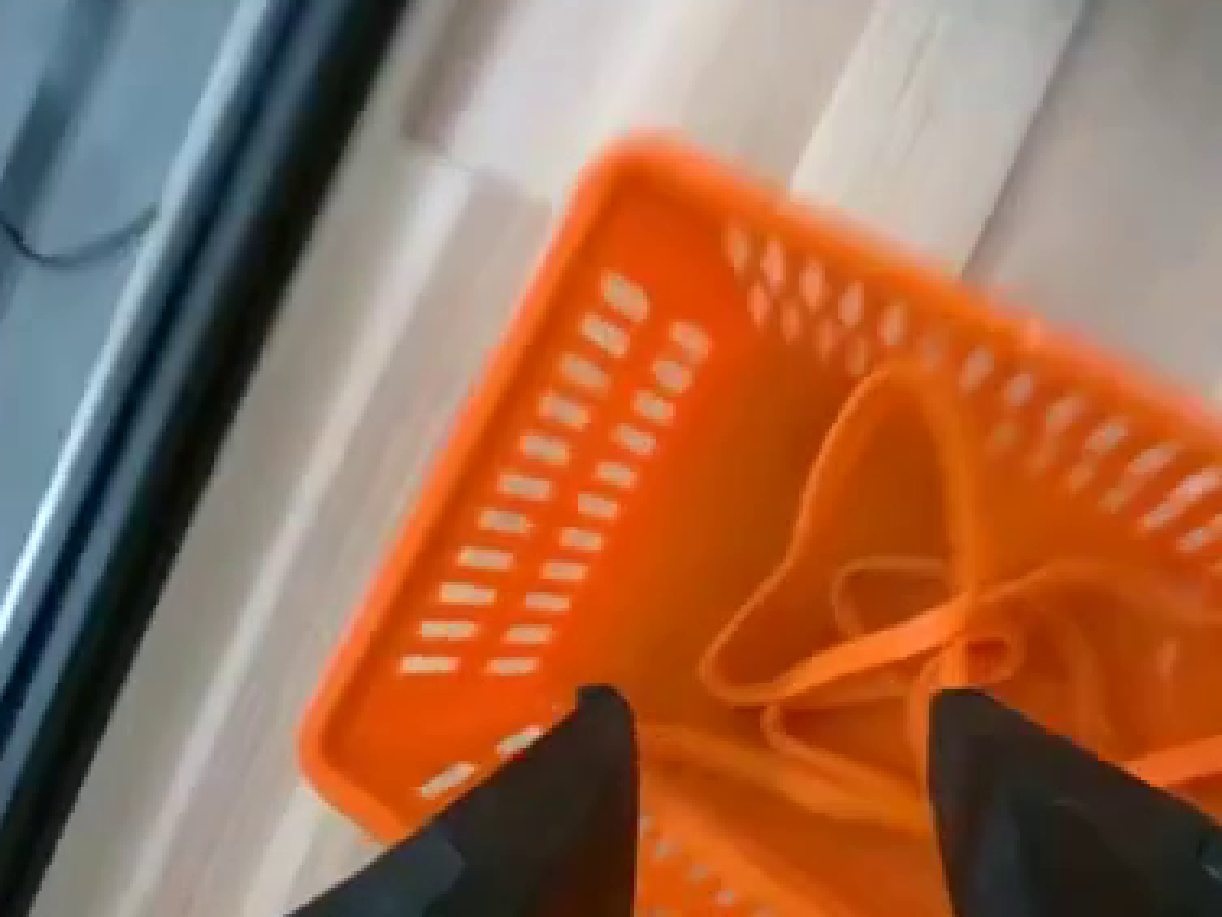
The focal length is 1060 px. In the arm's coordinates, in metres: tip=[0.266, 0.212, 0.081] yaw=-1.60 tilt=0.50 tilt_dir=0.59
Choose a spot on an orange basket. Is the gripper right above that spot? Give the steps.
Orange basket: pixel (944, 573)
Going straight down, the gripper lands at: (894, 678)
Gap right in the image: about 0.008 m
Gap up in the image: about 0.018 m
Image right, in the arm's axes = (cos(yaw), sin(yaw)) = (cos(-1.60), sin(-1.60)) = (-0.029, -1.000)
Image up, in the arm's axes = (-sin(yaw), cos(yaw)) = (1.000, -0.029)
Move = gap right * image right + gap up * image up = 0.008 * (-0.029, -1.000) + 0.018 * (1.000, -0.029) = (0.018, -0.009) m
New position = tip + move = (0.266, 0.212) + (0.018, -0.009) = (0.284, 0.203) m
Distance to move = sqrt(0.018^2 + (-0.009)^2) = 0.02012 m
Lined up (within 0.02 m)? 0.02012 >= 0.02, so no
